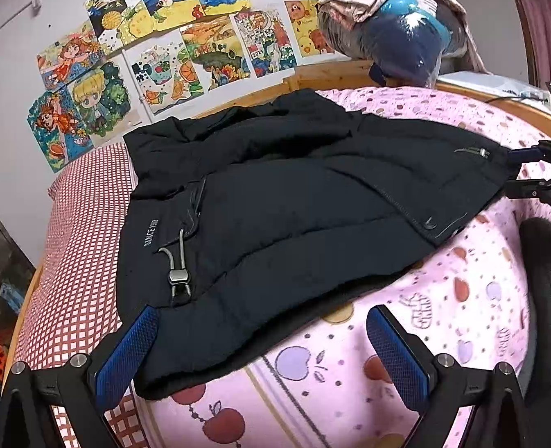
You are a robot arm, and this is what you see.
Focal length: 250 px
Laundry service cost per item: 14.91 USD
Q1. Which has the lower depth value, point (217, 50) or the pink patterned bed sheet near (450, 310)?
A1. the pink patterned bed sheet near (450, 310)

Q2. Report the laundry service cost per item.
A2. The laundry service cost is 14.91 USD per item.

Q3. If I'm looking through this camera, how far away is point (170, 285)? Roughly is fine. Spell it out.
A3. five inches

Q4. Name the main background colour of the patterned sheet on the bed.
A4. Pink

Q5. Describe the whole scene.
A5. A dark padded garment is spread out on a bed with a patterned sheet, next to a red and white checked fabric. Colourful cartoon-style pictures are on the wall behind the bed. Dark gripper parts show at the lower corners of the view.

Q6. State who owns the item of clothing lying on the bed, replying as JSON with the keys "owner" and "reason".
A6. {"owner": null, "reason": "The photo can't show who owns it."}

